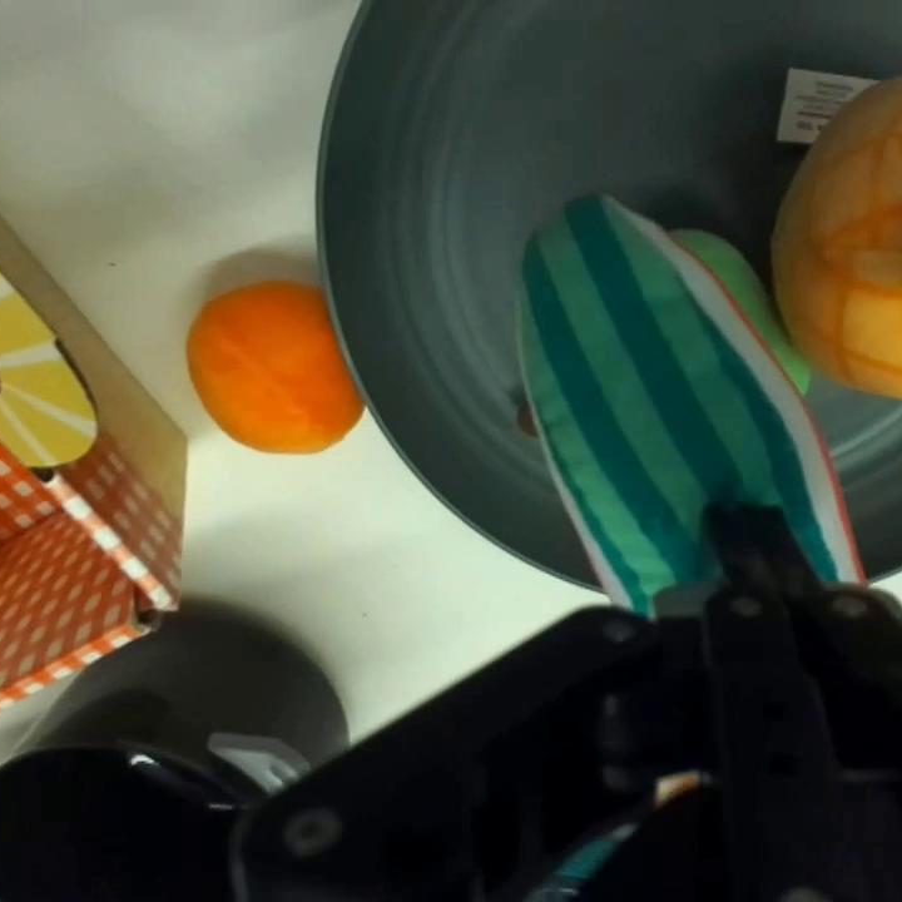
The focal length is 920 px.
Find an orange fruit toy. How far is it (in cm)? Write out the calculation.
Position in the image: (274, 367)
Edge pixels: (238, 288), (300, 454)
Apparent size = sqrt((300 - 238)^2 + (454 - 288)^2) = 177 px
Actual size: about 5.4 cm
Distance from the camera = focal length * actual size / apparent size = 920 * 5.4 / 177 = 28.1 cm
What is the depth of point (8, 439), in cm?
22.3
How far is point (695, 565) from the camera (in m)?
0.162
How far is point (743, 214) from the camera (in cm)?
29.6
